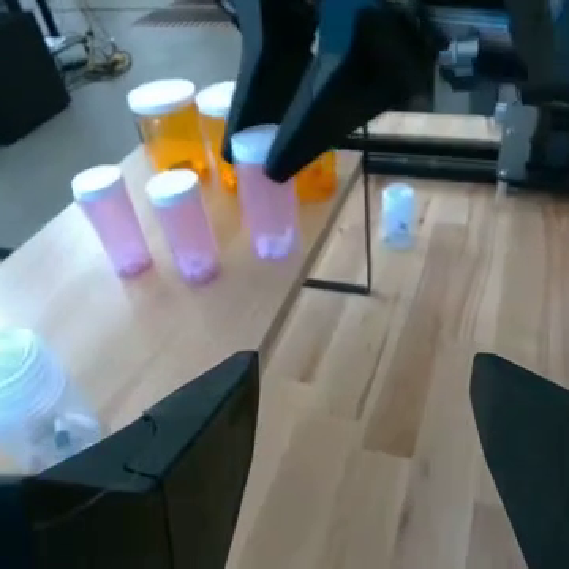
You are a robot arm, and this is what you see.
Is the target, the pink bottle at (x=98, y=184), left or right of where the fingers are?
left

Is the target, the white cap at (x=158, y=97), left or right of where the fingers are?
left

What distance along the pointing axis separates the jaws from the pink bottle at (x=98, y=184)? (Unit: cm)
17.7 centimeters

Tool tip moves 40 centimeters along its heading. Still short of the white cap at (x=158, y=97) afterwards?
no

